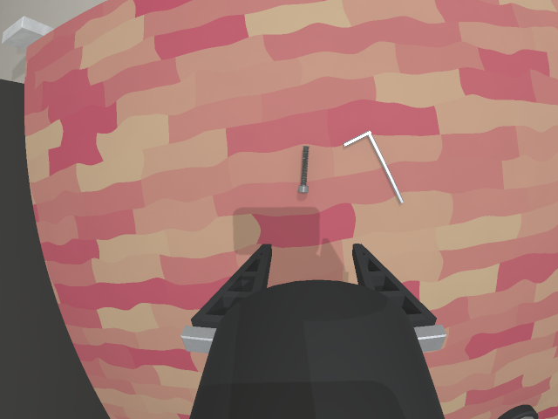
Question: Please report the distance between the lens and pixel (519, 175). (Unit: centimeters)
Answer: 24.9 centimeters

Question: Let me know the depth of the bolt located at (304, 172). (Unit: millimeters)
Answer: 272 millimeters

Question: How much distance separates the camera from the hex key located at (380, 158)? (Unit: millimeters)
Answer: 264 millimeters

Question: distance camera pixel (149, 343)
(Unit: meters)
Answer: 0.332 meters

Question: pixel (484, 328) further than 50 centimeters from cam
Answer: No

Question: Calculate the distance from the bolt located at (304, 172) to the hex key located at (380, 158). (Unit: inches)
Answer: 2.8 inches

